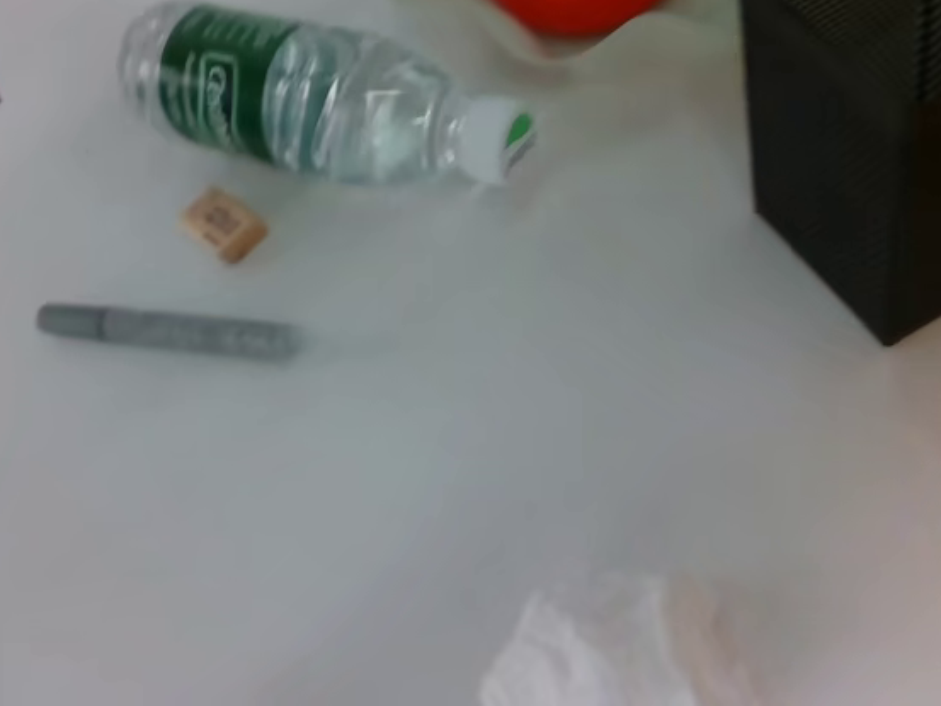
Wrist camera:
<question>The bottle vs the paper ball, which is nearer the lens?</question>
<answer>The paper ball</answer>
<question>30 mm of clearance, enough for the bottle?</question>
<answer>No</answer>
